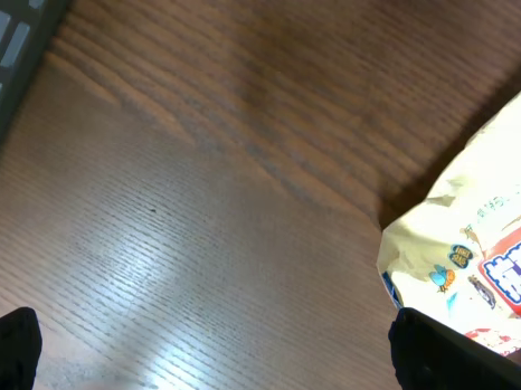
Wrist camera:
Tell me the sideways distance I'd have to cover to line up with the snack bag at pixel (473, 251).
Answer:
Right by 6.3 in
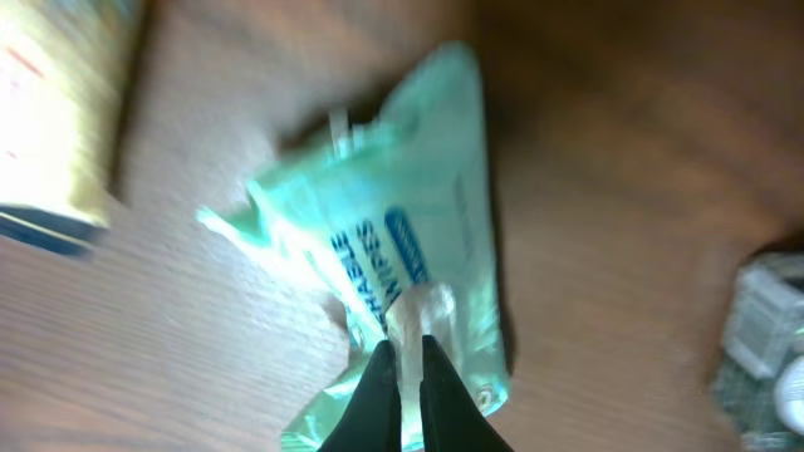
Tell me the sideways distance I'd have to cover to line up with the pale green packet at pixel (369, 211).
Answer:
Left by 0.3 in
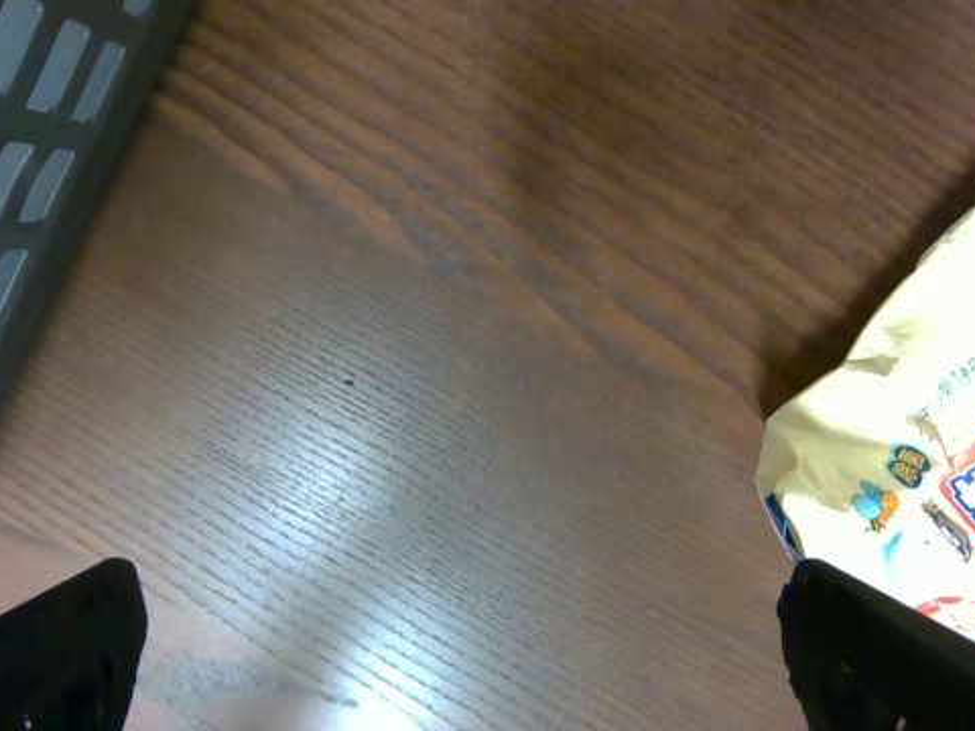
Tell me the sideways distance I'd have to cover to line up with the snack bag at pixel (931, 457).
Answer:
Right by 6.5 in
